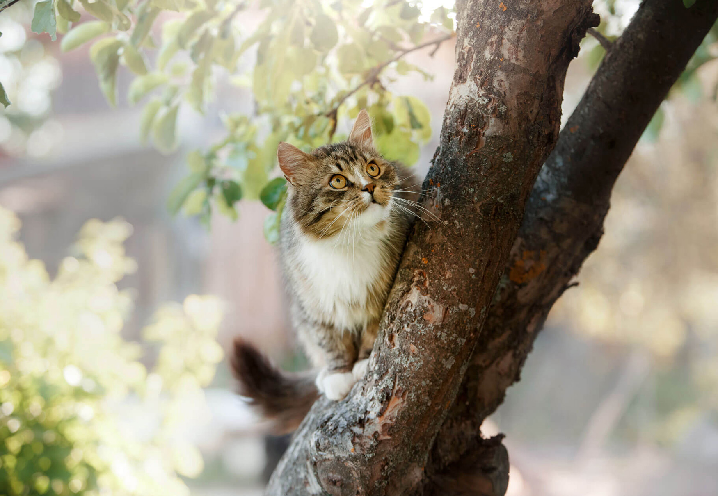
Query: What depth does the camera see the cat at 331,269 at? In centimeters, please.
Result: 60.2 cm
